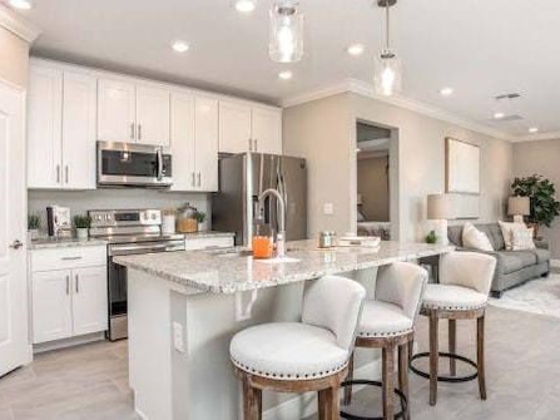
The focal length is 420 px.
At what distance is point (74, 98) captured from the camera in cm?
375

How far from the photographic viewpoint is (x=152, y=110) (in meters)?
4.22

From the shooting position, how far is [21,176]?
10.2 ft

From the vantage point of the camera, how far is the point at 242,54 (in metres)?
3.78

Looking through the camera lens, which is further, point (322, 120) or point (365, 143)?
point (365, 143)

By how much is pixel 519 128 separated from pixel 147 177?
21.7 feet

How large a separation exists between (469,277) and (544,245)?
5325 mm

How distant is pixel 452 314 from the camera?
2.42 meters

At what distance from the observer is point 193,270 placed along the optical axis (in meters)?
1.89

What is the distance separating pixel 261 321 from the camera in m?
2.20

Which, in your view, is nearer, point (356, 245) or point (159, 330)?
point (159, 330)

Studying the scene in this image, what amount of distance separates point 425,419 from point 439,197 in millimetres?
3631

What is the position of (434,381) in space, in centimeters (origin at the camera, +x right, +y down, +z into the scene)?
(90, 101, 247)

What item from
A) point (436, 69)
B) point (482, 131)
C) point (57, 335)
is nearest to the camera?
point (57, 335)

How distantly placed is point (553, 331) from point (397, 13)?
125 inches

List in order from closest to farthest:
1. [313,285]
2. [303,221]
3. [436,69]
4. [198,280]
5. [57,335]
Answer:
[198,280] → [313,285] → [57,335] → [436,69] → [303,221]

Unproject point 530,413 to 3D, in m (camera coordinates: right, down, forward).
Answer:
(1.42, 1.15, 2.40)

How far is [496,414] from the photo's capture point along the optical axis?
238 cm

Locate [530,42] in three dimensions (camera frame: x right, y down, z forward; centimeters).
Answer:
(211, -142, 356)

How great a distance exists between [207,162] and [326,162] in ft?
4.48

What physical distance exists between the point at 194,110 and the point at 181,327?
3118 millimetres

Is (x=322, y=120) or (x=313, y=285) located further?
(x=322, y=120)

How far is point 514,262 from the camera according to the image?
18.4 feet
